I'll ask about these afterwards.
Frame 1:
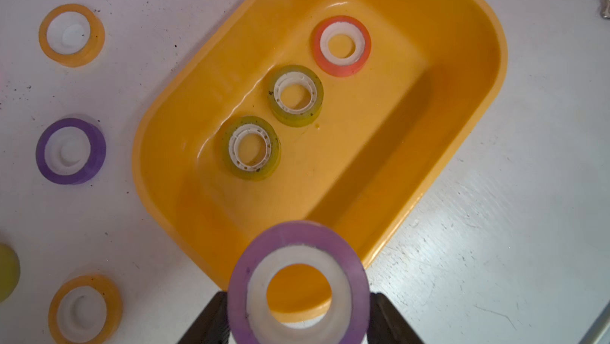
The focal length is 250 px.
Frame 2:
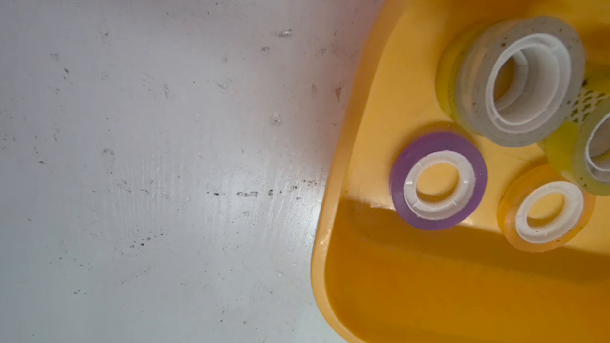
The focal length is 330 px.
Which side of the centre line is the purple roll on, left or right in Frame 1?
Left
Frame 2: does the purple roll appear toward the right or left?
Right
